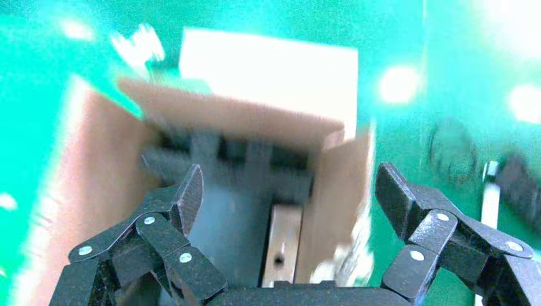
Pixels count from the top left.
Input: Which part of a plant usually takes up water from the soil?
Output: The roots
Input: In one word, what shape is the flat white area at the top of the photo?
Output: Rectangular
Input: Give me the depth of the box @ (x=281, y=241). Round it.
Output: 44 centimeters.
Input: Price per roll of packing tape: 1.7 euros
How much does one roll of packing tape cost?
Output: 1.7 euros
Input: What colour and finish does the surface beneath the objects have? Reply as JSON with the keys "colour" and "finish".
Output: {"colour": "green", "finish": "glossy"}
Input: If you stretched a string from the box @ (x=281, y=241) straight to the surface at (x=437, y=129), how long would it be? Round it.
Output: 33 centimeters.
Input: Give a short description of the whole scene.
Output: An open cardboard box with dark items inside sits on a shiny green surface that reflects bright lights. Two black gripper fingers reach in from the bottom of the view, and some blurry dark objects lie off to the right.
